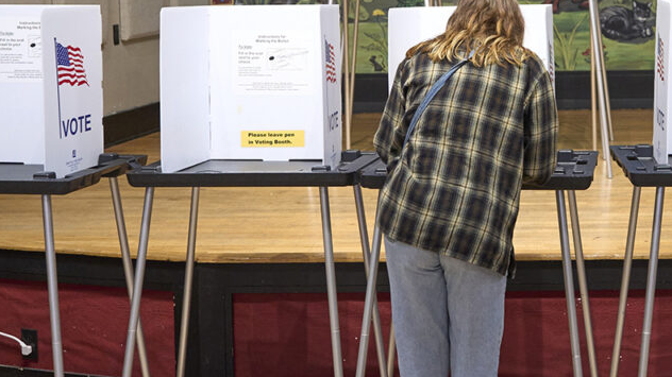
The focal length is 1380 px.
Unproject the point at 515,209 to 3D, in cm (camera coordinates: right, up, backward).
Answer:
(38, -5, -291)

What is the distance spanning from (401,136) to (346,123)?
3.15m

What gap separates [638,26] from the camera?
8.05 m

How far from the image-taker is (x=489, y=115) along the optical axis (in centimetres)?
284

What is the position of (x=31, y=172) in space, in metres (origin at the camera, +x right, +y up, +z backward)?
(-0.69, 0.04, -3.31)

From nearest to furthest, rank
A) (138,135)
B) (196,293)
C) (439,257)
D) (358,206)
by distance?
(439,257)
(358,206)
(196,293)
(138,135)

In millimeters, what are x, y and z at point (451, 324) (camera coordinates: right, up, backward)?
(247, -292, -2952)

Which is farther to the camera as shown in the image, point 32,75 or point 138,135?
point 138,135

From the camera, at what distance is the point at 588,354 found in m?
3.73

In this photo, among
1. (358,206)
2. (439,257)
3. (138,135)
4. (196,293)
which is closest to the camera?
(439,257)

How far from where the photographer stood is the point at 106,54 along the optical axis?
6.91 m

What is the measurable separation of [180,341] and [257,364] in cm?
26

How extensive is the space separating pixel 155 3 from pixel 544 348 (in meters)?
4.15

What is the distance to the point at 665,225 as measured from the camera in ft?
14.3

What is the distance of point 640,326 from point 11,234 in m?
1.97

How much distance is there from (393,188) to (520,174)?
27cm

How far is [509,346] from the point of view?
3.98 m

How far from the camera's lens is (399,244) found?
2900 millimetres

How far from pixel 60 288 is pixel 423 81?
1.83 m

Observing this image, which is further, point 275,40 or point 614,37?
point 614,37

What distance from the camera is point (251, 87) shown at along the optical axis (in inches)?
132

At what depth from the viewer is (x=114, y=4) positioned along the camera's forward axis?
698cm

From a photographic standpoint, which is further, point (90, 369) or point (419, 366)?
point (90, 369)
